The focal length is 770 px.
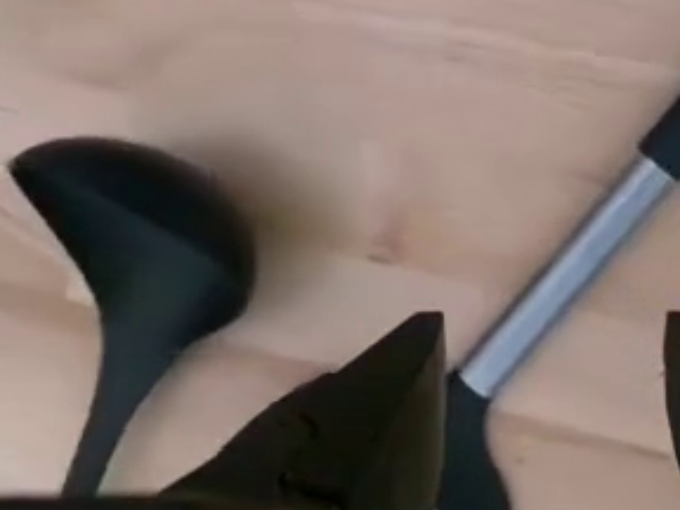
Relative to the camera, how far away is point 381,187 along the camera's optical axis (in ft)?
0.98

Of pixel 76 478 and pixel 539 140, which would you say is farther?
pixel 76 478

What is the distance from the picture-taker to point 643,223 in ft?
0.86

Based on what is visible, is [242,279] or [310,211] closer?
[242,279]

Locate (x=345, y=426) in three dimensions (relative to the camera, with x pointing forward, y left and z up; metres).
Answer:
(0.074, -0.001, -0.016)

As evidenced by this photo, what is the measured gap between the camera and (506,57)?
27.3 cm

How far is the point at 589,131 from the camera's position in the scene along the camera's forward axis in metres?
0.27

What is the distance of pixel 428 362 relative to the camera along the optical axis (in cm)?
9.1

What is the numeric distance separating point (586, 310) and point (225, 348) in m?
0.15

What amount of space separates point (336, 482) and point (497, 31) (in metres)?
0.24

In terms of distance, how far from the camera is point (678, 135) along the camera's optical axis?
9.43 inches

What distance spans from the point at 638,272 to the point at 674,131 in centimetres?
5.5

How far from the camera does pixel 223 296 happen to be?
278mm

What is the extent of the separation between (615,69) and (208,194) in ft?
0.49

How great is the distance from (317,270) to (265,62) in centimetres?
8.5

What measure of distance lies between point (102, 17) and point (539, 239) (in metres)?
0.20

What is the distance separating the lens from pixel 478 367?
290mm

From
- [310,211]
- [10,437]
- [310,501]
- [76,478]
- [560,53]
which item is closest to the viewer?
[310,501]

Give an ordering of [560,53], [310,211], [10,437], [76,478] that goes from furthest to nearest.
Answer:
[10,437]
[76,478]
[310,211]
[560,53]

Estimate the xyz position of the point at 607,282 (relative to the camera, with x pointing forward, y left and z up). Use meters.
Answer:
(0.271, -0.099, -0.010)

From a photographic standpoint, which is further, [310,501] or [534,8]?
[534,8]

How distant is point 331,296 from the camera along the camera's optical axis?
0.32 metres

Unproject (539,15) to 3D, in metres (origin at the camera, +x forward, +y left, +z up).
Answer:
(0.266, -0.072, 0.087)
